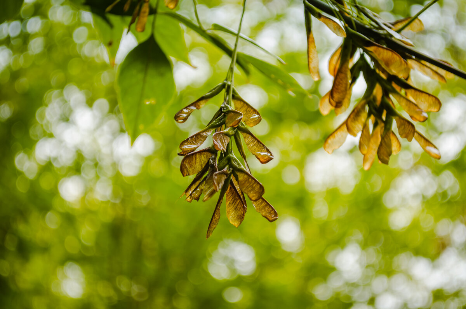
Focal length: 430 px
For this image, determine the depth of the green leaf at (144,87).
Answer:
344 mm
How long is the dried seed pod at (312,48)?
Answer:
45 mm
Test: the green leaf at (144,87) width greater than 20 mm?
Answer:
yes
